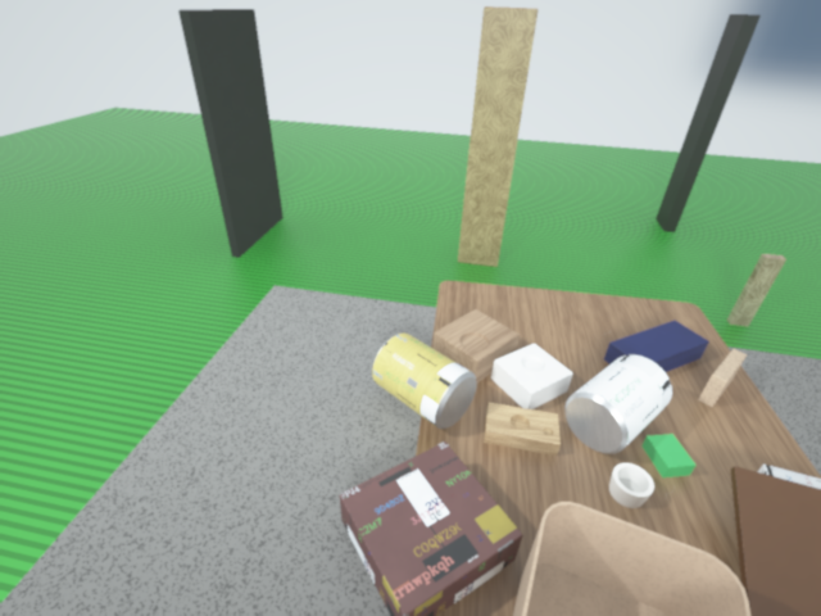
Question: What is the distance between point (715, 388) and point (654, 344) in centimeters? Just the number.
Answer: 8.9

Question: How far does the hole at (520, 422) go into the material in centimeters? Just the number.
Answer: 0.7

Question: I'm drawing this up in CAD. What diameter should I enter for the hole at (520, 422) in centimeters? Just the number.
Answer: 2.2

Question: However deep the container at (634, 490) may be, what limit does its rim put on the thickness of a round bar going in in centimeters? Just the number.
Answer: 3.0

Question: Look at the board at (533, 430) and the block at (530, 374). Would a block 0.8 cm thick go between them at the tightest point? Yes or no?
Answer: Yes

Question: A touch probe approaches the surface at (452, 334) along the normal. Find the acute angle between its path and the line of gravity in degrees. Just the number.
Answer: 1

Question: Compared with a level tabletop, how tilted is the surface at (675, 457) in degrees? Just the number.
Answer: 0

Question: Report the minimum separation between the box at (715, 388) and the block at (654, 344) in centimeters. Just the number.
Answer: 3.2

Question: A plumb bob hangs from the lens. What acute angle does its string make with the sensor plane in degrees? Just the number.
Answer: 34

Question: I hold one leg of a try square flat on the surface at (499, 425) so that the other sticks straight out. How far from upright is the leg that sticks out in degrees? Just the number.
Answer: 1

